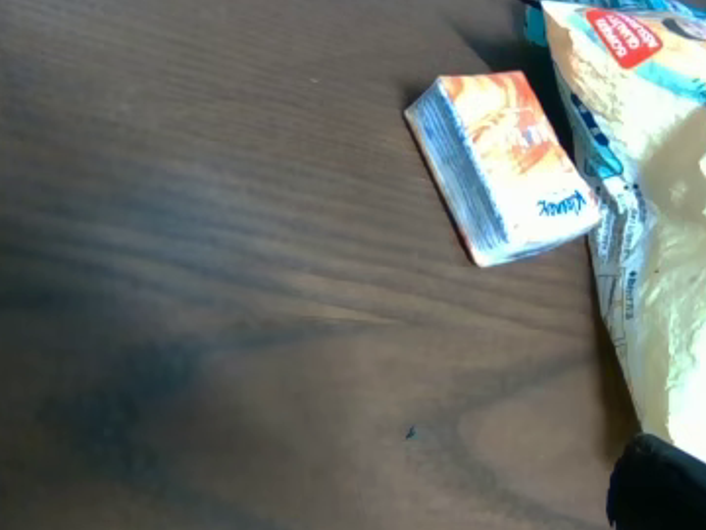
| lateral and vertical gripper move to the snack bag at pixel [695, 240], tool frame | 6.0 inches right / 1.3 inches down |
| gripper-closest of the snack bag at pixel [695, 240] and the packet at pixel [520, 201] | the packet |
